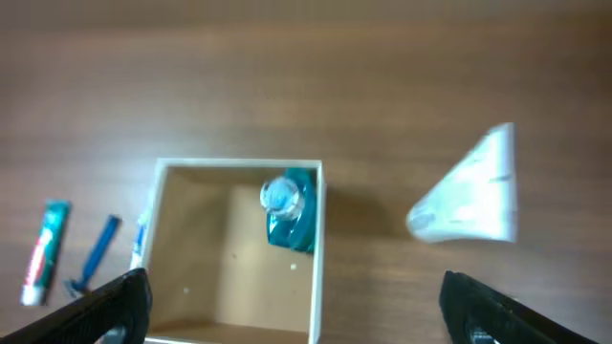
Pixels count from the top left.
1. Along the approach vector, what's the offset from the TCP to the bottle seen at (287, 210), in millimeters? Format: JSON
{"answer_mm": 141}
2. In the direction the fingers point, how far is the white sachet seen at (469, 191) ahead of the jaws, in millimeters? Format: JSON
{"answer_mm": 138}
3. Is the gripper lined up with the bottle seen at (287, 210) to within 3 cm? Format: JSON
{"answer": false}
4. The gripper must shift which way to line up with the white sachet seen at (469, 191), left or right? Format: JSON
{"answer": "right"}
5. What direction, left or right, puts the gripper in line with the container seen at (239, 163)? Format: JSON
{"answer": "left"}
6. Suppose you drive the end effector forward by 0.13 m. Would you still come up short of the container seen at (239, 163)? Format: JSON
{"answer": true}
